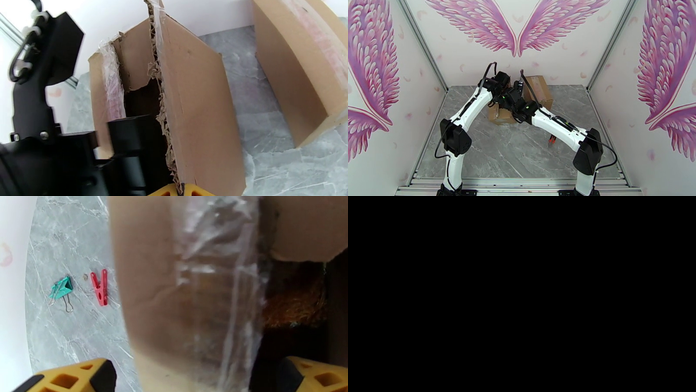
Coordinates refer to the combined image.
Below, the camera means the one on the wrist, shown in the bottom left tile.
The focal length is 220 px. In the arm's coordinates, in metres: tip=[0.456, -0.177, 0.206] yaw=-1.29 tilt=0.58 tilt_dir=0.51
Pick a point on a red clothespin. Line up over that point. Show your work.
Red clothespin: pixel (101, 287)
Spot straight below the gripper: (219, 314)
Error right in the picture ≈ -0.178 m
Error up in the picture ≈ 0.034 m
Picture right, in the arm's axes = (cos(yaw), sin(yaw)) = (cos(-1.29), sin(-1.29)) = (0.277, -0.961)
Picture up, in the arm's axes = (-sin(yaw), cos(yaw)) = (0.961, 0.277)
Move = error right * picture right + error up * picture up = -0.178 * (0.277, -0.961) + 0.034 * (0.961, 0.277) = (-0.017, 0.180) m
Goal = tip + move = (0.456, -0.177) + (-0.017, 0.180) = (0.439, 0.003) m
Distance to move = sqrt((-0.017)^2 + 0.180^2) = 0.181 m
Lined up before moving (within 0.02 m)? 0.181 >= 0.02, so no
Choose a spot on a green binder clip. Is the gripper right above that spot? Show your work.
Green binder clip: pixel (62, 288)
Spot straight below the gripper: (219, 314)
Error right in the picture ≈ -0.267 m
Error up in the picture ≈ 0.026 m
Picture right, in the arm's axes = (cos(yaw), sin(yaw)) = (cos(-1.29), sin(-1.29)) = (0.277, -0.961)
Picture up, in the arm's axes = (-sin(yaw), cos(yaw)) = (0.961, 0.277)
Move = error right * picture right + error up * picture up = -0.267 * (0.277, -0.961) + 0.026 * (0.961, 0.277) = (-0.049, 0.264) m
Goal = tip + move = (0.456, -0.177) + (-0.049, 0.264) = (0.407, 0.087) m
Distance to move = sqrt((-0.049)^2 + 0.264^2) = 0.269 m
Lined up (within 0.02 m)? 0.269 >= 0.02, so no
